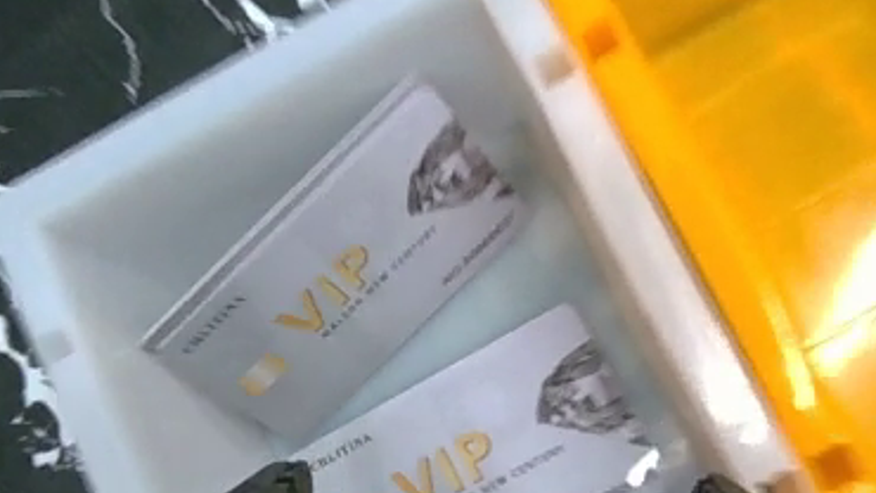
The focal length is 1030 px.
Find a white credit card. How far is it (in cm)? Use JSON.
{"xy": [401, 214], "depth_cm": 24.1}
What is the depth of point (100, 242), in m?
0.212
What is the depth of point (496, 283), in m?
0.266
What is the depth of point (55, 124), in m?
0.296
